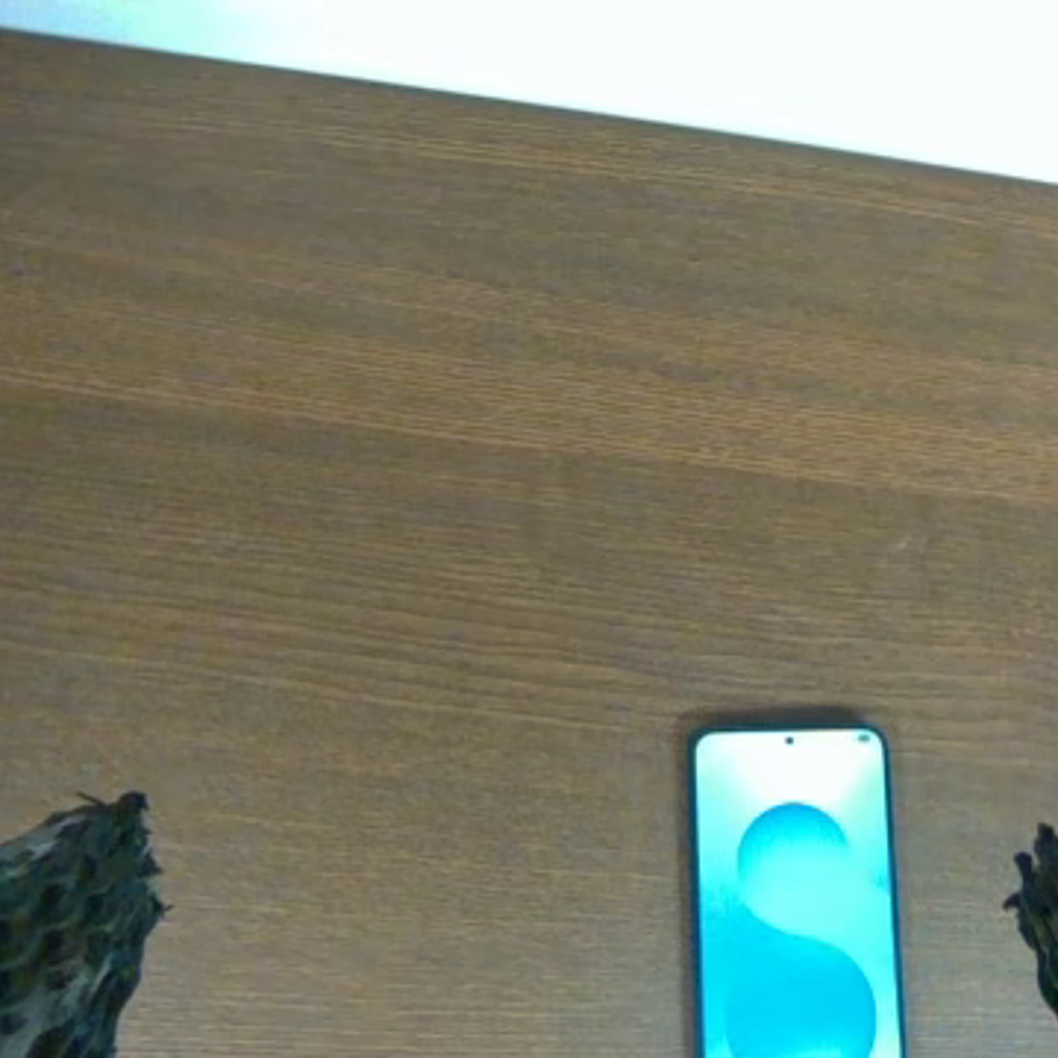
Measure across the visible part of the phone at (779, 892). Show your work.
True size ≈ 7.5 cm
Opposite edges: (696, 895), (895, 889)
Size in pixels = √((895 − 696)² + (895 − 889)²) = 199 px
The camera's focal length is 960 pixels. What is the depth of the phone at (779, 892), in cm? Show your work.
Distance = focal length × true size / size in pixels = 960 × 7.5 / 199 = 36.2 cm
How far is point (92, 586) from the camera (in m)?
0.354
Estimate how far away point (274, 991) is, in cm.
33.5
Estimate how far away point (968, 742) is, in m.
0.378
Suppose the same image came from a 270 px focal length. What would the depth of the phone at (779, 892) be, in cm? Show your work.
Distance = focal length × true size / size in pixels = 270 × 7.5 / 199 = 10.2 cm
